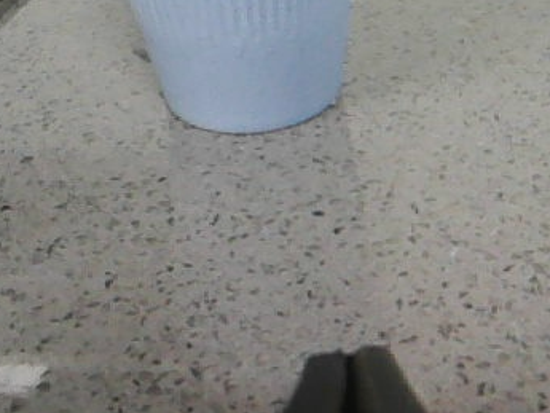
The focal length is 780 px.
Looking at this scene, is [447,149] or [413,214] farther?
[447,149]

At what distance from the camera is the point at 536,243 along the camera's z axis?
18.6 cm

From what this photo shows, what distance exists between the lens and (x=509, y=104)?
23.6cm

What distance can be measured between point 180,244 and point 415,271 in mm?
58

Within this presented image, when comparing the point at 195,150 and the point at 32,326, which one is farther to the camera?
the point at 195,150

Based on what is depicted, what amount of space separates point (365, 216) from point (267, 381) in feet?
0.187

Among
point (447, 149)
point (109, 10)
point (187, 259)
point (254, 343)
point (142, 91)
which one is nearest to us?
point (254, 343)

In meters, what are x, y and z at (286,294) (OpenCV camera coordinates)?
(0.003, 0.020, 0.180)

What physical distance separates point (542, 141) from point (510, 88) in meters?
0.031

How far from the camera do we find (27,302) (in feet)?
0.609

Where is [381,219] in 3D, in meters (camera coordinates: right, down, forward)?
(0.027, 0.003, 0.198)

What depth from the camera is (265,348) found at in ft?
0.551

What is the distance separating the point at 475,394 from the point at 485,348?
0.013 meters

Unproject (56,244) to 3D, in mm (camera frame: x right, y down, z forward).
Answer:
(-54, 9, 201)

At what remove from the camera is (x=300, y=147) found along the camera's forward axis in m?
0.227

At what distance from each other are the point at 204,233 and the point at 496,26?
14.6 cm

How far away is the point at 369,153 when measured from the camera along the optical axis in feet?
0.726

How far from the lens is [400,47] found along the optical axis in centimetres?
27.2

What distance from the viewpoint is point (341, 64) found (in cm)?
24.2

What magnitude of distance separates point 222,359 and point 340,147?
82 millimetres

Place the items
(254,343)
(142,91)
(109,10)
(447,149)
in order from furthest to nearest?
(109,10) → (142,91) → (447,149) → (254,343)

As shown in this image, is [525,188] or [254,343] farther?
[525,188]

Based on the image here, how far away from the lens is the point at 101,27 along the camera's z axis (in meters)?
0.301
